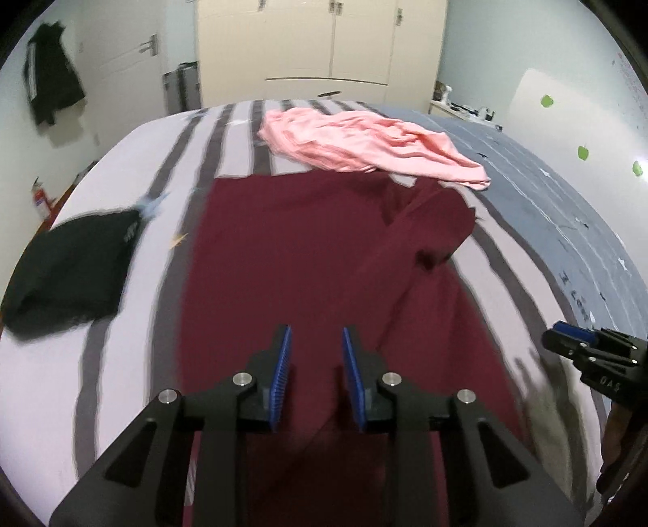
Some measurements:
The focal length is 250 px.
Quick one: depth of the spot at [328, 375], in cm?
The depth is 17 centimetres.
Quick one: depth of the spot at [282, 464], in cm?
The depth is 13 centimetres.
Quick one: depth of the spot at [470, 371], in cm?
The depth is 18 centimetres.
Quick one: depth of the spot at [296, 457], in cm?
The depth is 13 centimetres.
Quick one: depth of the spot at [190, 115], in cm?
The depth is 68 centimetres.
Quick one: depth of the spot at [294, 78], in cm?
The depth is 118 centimetres.
